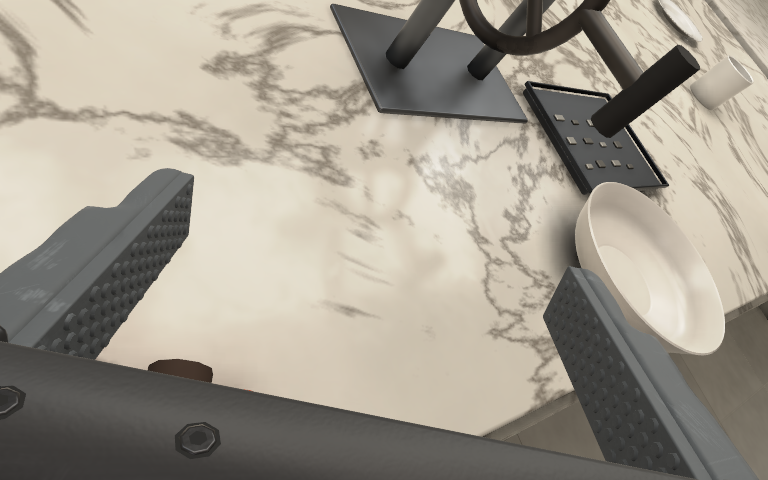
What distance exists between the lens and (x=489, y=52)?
654mm

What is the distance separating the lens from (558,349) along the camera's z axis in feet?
0.485

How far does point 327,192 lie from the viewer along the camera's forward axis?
45.2 cm

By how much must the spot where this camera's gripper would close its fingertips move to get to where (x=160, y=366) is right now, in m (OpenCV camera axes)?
(-0.088, 0.047, 0.050)

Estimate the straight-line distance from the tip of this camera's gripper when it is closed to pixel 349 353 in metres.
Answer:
0.245

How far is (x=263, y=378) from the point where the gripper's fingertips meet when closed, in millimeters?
222

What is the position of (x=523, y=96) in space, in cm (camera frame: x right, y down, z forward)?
(20.2, -20.8, 74.3)

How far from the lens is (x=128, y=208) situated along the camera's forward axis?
0.116m

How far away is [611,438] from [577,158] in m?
0.649

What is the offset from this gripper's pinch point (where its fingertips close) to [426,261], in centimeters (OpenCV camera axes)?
(4.0, 1.7, 32.0)

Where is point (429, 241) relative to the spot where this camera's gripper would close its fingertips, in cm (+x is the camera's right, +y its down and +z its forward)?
(4.4, -0.2, 33.6)

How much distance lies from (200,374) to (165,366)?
0.014 m

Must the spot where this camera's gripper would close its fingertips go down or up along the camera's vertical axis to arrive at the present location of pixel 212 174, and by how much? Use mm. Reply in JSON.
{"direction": "up", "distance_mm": 54}

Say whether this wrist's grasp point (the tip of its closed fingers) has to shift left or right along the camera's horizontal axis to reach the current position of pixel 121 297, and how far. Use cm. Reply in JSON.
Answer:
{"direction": "left", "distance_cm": 5.5}

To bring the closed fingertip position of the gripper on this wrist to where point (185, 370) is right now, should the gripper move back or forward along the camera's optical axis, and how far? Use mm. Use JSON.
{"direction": "forward", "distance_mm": 51}

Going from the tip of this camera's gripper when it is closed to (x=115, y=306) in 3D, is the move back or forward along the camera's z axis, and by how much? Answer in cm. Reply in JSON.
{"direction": "back", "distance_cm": 4.8}

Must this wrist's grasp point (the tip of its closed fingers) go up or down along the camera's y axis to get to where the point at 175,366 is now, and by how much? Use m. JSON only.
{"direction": "down", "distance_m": 0.047}

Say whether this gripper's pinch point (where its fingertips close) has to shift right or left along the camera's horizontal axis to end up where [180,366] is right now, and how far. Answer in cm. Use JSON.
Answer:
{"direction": "left", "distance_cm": 8.0}

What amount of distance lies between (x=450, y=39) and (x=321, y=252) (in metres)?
0.426

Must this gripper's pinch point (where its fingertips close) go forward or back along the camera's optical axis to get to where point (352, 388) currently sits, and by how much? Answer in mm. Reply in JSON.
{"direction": "forward", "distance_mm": 217}
